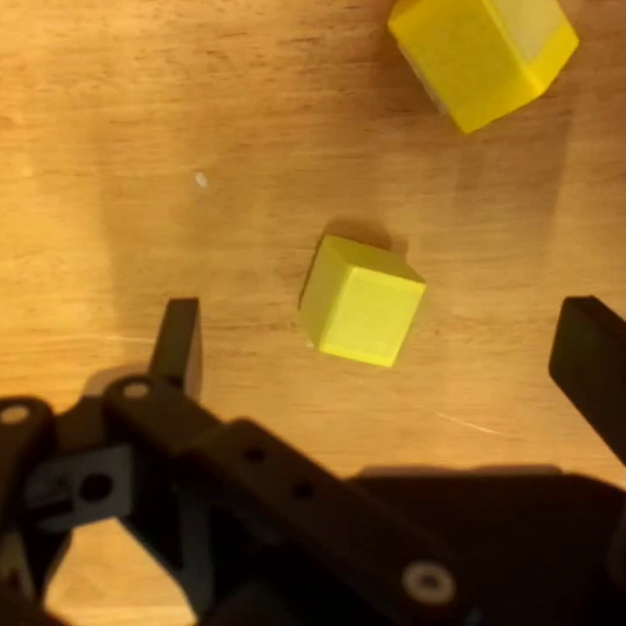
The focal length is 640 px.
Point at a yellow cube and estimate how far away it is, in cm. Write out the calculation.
Pixel: (370, 309)
Opposite edges: (341, 357), (378, 248)
Span in pixels = sqrt((378 - 341)**2 + (357 - 248)**2) = 115 px
Actual span ~ 4.2 cm
Depth = focal length * actual span / span in pixels = 640 * 4.2 / 115 = 23.4 cm
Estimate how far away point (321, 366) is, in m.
0.25
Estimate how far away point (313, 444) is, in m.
0.27
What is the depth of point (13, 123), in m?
0.22
